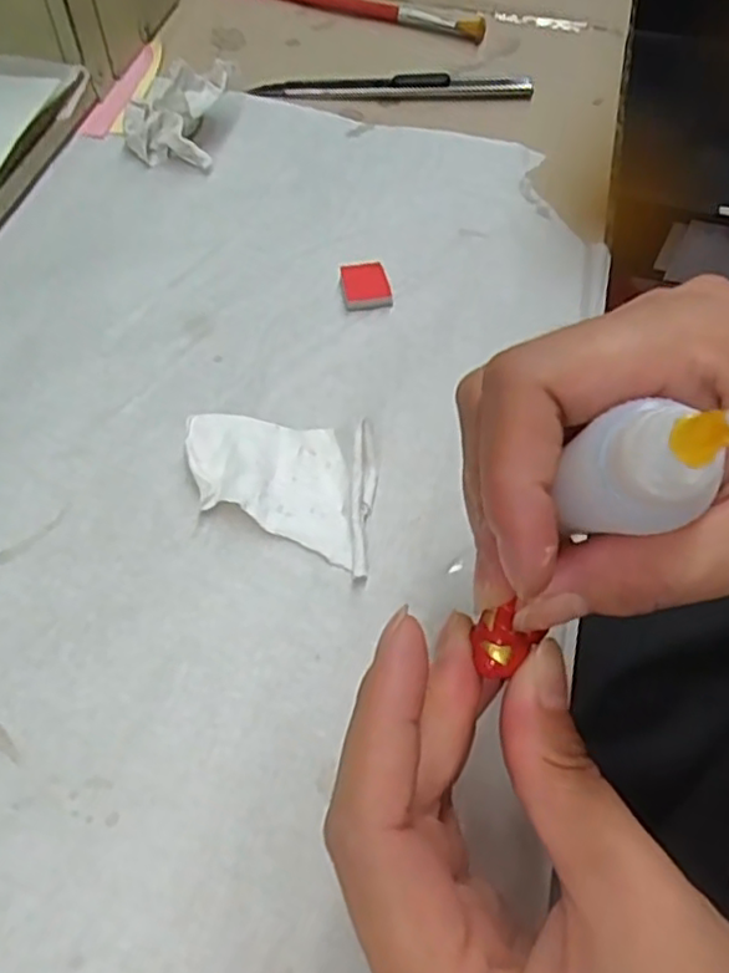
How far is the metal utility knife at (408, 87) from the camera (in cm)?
38.5
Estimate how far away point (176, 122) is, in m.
0.333
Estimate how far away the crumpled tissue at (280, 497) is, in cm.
25.6
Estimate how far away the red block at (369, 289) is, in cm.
31.3
